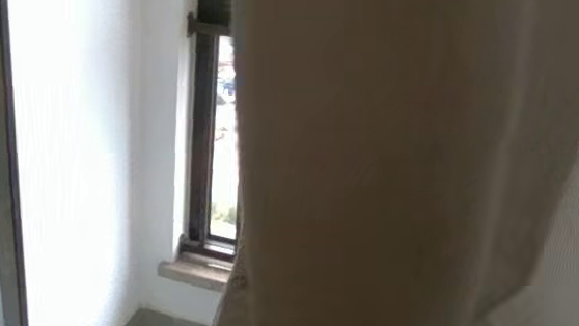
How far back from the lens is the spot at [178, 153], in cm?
192.1
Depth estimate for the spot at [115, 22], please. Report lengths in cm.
166.8
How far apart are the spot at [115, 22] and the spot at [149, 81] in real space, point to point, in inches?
9.1
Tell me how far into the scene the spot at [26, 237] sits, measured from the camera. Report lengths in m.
1.478
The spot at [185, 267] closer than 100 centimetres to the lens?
No
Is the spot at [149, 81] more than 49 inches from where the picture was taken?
Yes
